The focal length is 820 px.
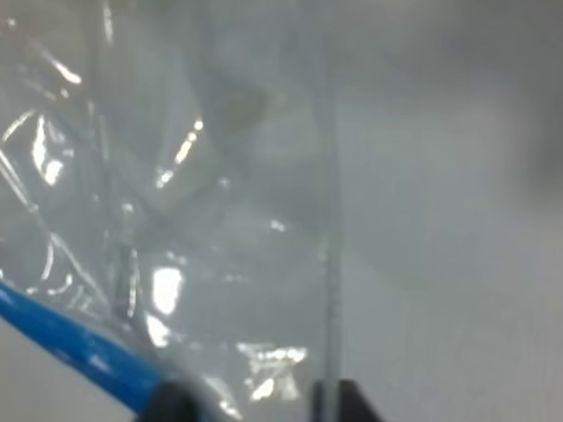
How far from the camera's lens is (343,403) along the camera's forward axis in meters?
0.11

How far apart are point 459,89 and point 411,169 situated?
0.02 meters

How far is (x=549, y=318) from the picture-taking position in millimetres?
139

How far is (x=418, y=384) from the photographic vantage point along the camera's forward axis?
0.16m

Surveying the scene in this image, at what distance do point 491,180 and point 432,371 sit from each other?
1.58 inches

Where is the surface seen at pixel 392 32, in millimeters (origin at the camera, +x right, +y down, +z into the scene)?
(19, -31, 148)

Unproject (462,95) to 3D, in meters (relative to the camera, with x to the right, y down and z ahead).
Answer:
(0.030, -0.019, 0.141)

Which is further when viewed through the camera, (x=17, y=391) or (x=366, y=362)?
(x=17, y=391)

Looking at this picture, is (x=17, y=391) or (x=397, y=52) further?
(x=17, y=391)

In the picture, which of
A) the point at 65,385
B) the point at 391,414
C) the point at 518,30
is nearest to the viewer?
the point at 518,30

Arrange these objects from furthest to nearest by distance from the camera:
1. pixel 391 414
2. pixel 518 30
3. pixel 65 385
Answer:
pixel 65 385, pixel 391 414, pixel 518 30

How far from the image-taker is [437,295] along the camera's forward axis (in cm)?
15.3

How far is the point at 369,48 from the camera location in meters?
0.15

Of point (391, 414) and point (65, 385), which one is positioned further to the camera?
point (65, 385)

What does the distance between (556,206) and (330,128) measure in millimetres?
48

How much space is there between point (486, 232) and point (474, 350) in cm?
2.2

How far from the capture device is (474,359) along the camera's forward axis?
0.495 feet

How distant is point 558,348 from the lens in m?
0.14

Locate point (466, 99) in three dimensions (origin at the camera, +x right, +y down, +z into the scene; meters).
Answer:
(0.030, -0.018, 0.140)

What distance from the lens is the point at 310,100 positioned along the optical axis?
168 millimetres

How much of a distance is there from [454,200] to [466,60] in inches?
0.95

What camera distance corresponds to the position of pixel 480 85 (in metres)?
0.14

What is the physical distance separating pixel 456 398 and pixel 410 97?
0.06 m
